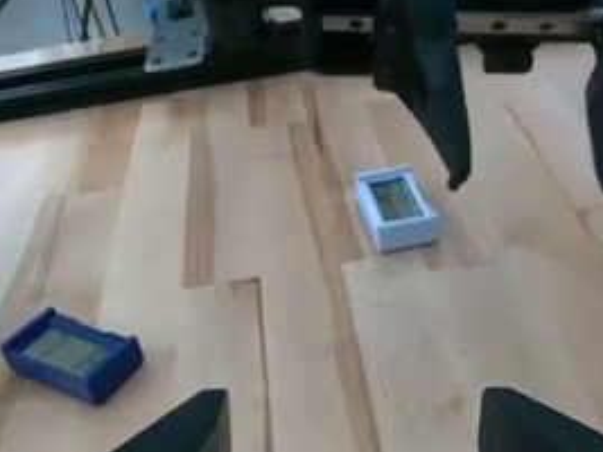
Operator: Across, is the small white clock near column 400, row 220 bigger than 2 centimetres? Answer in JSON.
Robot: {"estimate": true}
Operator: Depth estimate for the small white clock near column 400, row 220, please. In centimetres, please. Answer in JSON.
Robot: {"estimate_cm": 39.9}
